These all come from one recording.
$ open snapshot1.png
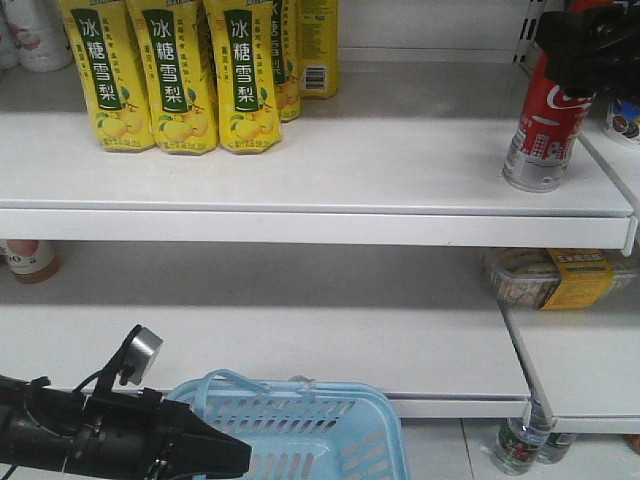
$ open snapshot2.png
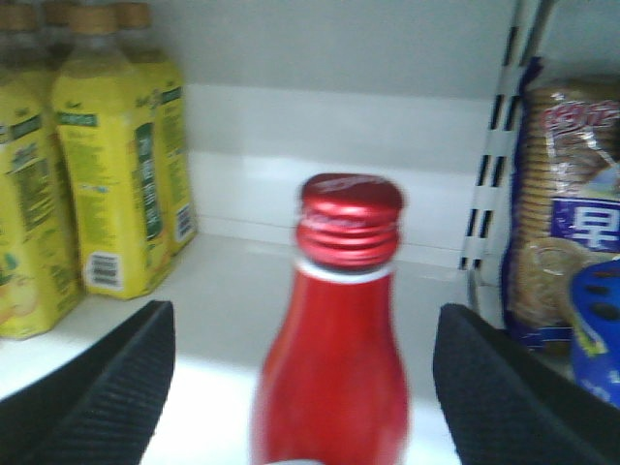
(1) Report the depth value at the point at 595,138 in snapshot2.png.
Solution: Relative to the camera, the point at 595,138 in snapshot2.png sits at a depth of 306 mm.
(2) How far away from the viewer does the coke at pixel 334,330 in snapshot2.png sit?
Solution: The estimated depth of the coke at pixel 334,330 in snapshot2.png from the camera is 126 mm.
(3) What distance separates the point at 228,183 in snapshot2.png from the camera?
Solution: The z-distance from the camera to the point at 228,183 in snapshot2.png is 467 mm.
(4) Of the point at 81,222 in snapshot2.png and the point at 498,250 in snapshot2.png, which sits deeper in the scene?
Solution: For the point at 81,222 in snapshot2.png versus the point at 498,250 in snapshot2.png, the deeper object is the point at 498,250 in snapshot2.png.
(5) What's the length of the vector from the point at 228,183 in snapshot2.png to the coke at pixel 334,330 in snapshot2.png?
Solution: The real-world distance between the point at 228,183 in snapshot2.png and the coke at pixel 334,330 in snapshot2.png is approximately 358 mm.
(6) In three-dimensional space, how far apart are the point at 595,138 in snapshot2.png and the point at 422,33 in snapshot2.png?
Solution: A string stretched from the point at 595,138 in snapshot2.png to the point at 422,33 in snapshot2.png would measure 146 mm.
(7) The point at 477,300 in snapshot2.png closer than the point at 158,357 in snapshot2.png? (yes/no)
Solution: no
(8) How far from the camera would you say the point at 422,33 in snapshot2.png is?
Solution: The camera sees the point at 422,33 in snapshot2.png at a depth of 370 mm.
